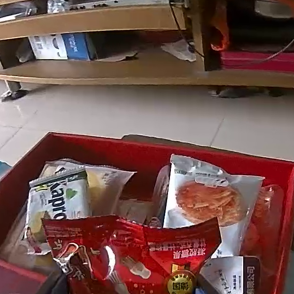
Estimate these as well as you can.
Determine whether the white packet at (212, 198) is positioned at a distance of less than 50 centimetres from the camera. yes
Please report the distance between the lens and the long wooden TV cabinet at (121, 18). 80.4 centimetres
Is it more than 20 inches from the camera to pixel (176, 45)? yes
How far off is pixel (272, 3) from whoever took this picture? 76.0 centimetres
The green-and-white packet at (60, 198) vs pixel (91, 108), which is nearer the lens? the green-and-white packet at (60, 198)
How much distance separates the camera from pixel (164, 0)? 75.7 centimetres
